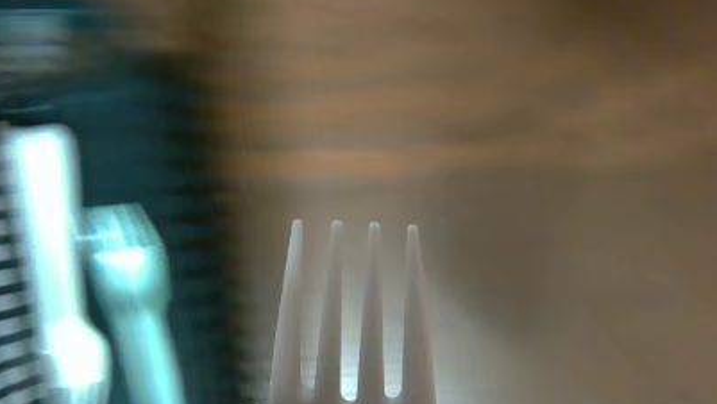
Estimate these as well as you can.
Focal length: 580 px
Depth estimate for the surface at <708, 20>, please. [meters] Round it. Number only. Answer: 0.25
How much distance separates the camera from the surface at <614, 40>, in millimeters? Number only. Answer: 255
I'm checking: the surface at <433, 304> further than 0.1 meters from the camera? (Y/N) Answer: Y
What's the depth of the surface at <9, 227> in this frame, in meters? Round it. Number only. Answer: 0.29
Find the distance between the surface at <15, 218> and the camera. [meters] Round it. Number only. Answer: 0.30
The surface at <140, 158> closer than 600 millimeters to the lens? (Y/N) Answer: Y
